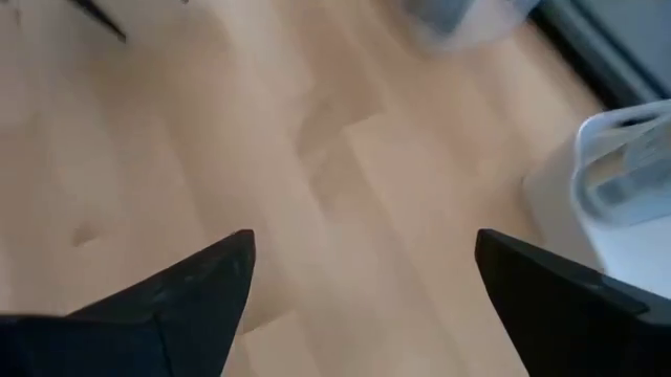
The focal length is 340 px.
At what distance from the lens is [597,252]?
219mm

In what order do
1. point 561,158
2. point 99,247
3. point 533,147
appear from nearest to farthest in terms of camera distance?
point 561,158
point 99,247
point 533,147

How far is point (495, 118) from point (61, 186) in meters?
0.393

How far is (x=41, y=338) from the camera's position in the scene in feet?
0.120

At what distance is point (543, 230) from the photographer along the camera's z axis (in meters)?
0.270

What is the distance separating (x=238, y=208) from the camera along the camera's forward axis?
0.931 feet

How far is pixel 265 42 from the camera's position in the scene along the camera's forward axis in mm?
344

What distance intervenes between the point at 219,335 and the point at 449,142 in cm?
27.5

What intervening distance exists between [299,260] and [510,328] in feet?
0.642

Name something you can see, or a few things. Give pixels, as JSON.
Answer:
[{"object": "white tub", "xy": [629, 178]}]

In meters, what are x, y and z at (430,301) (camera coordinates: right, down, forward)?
(0.074, 0.086, 0.262)

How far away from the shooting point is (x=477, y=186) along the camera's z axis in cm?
29.4

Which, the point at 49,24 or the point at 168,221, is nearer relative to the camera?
the point at 168,221

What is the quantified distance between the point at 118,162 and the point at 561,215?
360 mm

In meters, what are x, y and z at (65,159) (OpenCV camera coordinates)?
(-0.239, -0.028, 0.296)

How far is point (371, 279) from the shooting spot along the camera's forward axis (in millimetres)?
267

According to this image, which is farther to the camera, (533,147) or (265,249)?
(533,147)

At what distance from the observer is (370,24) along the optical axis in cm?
35.3
